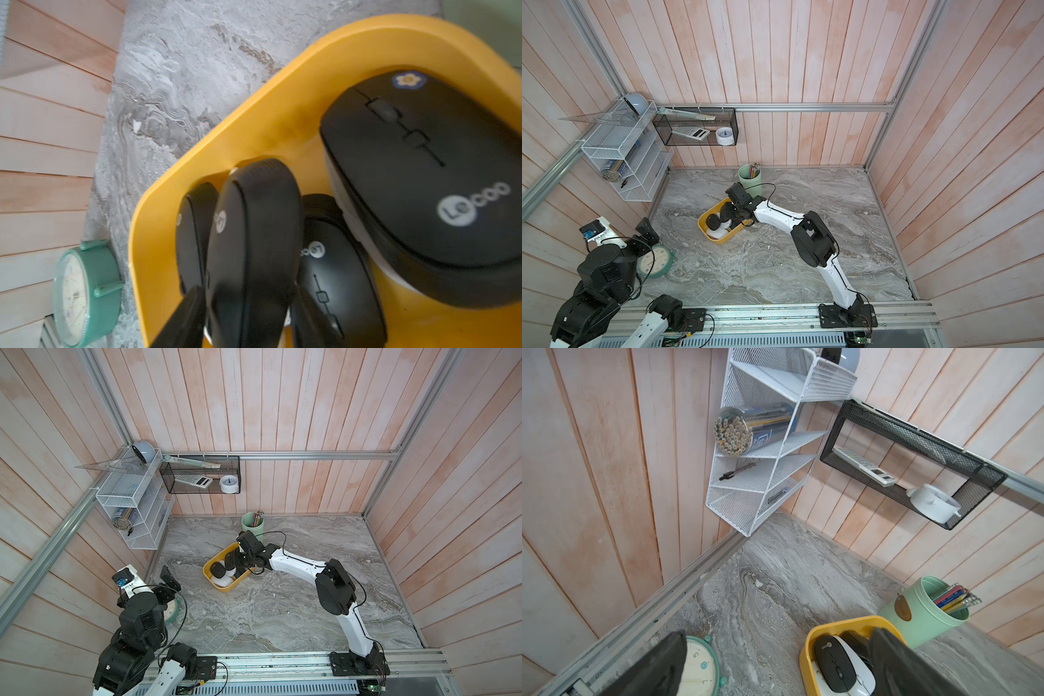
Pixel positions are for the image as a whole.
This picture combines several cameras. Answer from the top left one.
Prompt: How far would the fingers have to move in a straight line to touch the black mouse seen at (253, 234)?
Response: Something like 3.1 centimeters.

